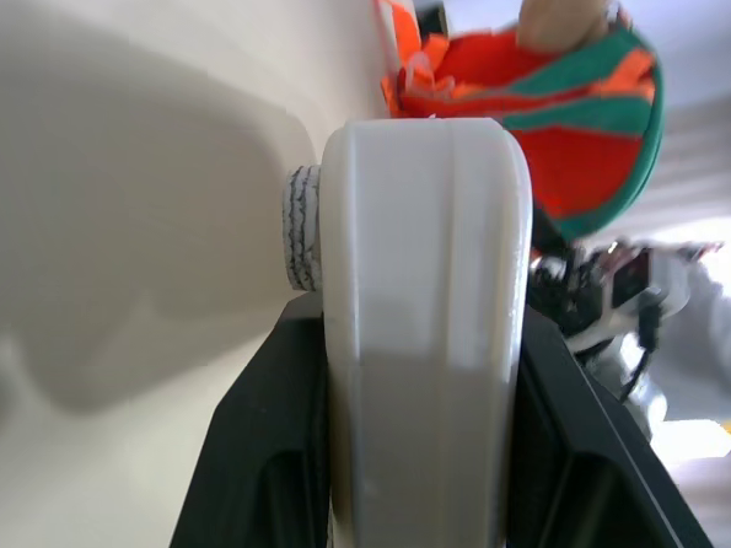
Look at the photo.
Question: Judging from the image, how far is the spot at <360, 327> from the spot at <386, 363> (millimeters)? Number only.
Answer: 6

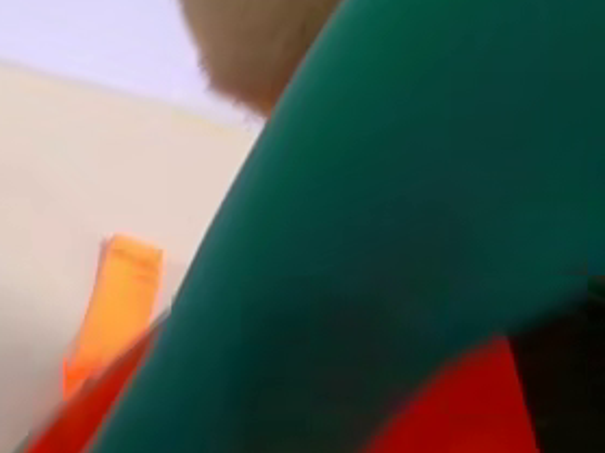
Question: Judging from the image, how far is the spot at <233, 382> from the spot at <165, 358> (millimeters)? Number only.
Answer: 7

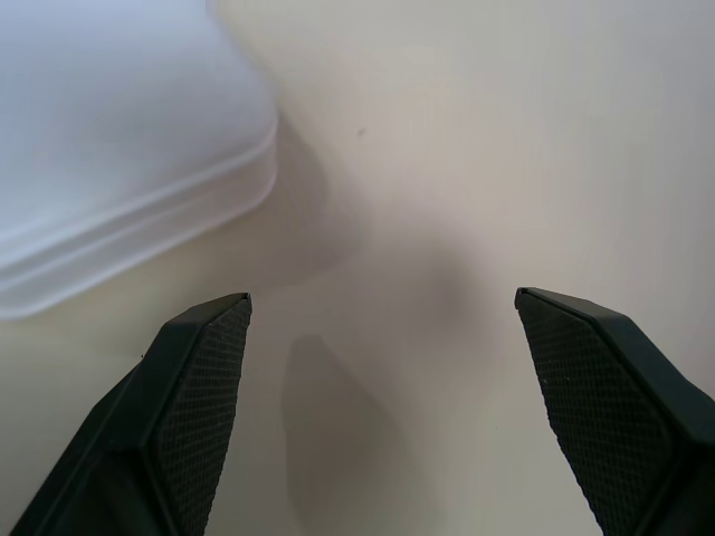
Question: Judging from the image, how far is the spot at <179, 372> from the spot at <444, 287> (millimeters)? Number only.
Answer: 88

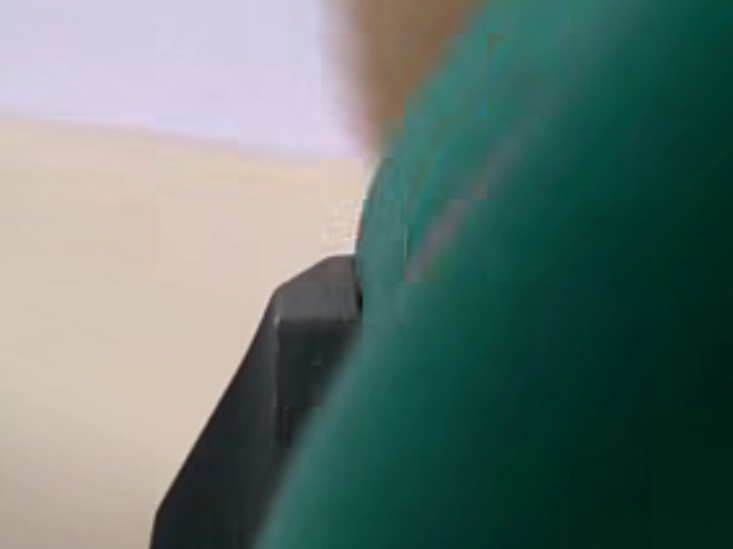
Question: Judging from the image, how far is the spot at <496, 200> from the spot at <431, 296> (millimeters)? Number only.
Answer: 7

